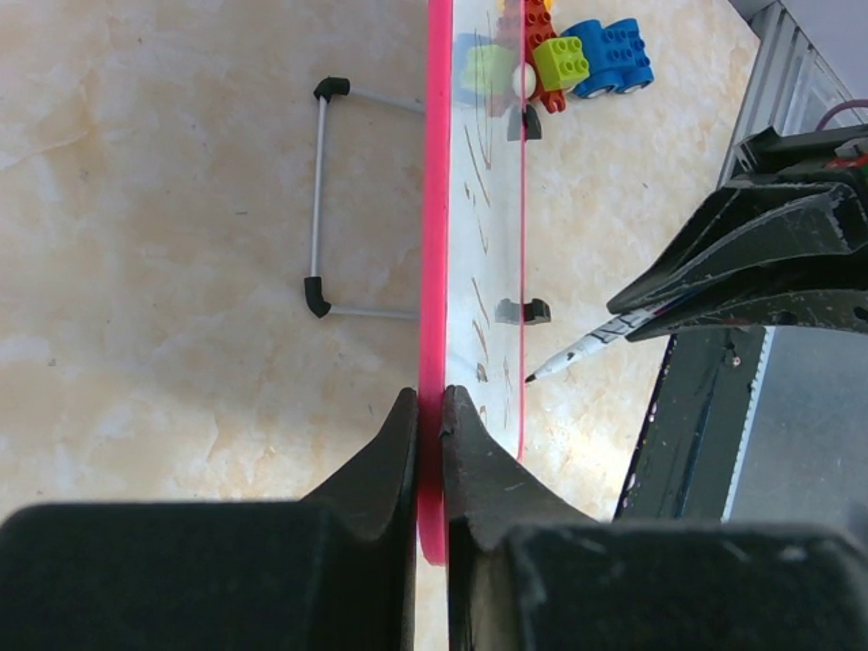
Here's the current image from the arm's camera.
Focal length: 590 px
from the fingertips, is the marker under 0.4m away yes
